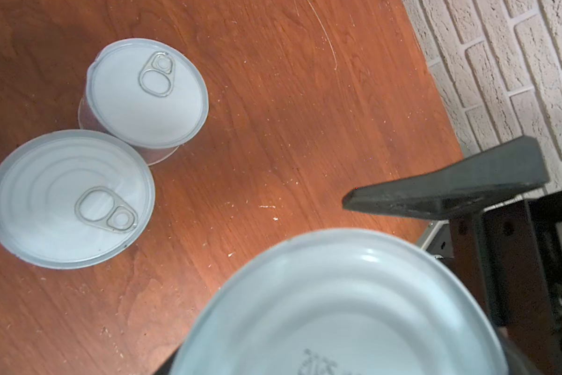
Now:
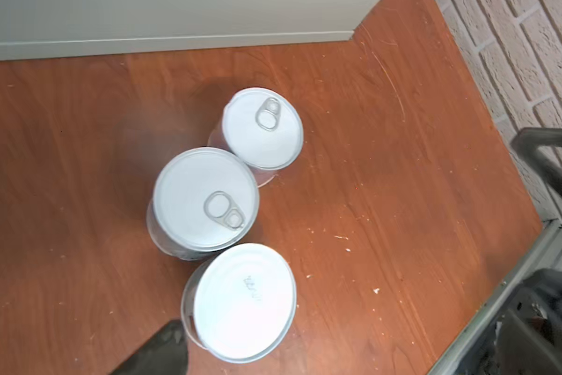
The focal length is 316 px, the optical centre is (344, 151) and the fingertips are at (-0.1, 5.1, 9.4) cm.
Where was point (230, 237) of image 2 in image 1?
[120, 242]
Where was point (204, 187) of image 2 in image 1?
[70, 186]
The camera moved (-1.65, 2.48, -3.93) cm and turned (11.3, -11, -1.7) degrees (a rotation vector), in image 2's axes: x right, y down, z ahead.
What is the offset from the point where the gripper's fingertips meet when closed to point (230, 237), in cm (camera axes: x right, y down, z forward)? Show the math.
Same point in image 1: (120, 242)
Lens distortion: small
Corrected for the turn = (120, 242) rotated by (-11.3, 11, 1.7) degrees = (186, 294)
Parallax in y = 294 - 237 = 57 px
Pixels from centre = 294 - 151 = 143 px
Depth = (focal length * move down - pixels from centre * move ahead) / parallax = (316 * 2.48 - 143 * (-3.93)) / 57 = (783.68 - (-561.99)) / 57 = 1345.67 / 57 = 23.6 cm
Right of the camera ≈ -8.5 cm
Down from the camera ≈ 6.0 cm
From the fingertips = (right, down, depth) - fingertips = (-8.5, 6.0, 23.6) - (-0.1, 5.1, 9.4) = (-8.4, 0.9, 14.2) cm
Would closing now pinch that exact spot? no
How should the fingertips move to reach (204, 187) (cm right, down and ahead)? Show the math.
Same point in image 1: (70, 186)
Lens distortion: small
Corrected for the turn = (70, 186) rotated by (-11.3, 11, 1.7) degrees = (153, 236)
Parallax in x = 153 - 204 = -51 px
Pixels from centre = 153 - 344 = -191 px
Depth = (focal length * move right - pixels from centre * move ahead) / parallax = (316 * (-1.65) - (-191) * (-3.93)) / (-51) = (-521.4 - 750.63) / (-51) = -1272.03 / (-51) = 24.9 cm
Right of the camera ≈ -11.0 cm
Down from the camera ≈ 2.6 cm
From the fingertips = (right, down, depth) - fingertips = (-11.0, 2.6, 24.9) - (-0.1, 5.1, 9.4) = (-10.9, -2.5, 15.5) cm
Would closing now pinch that exact spot? no
